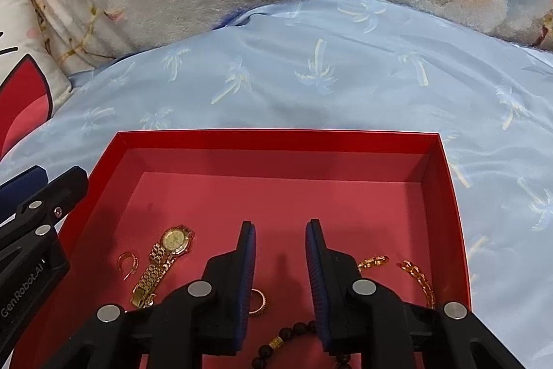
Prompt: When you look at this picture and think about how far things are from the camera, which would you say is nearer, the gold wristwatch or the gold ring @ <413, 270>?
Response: the gold ring

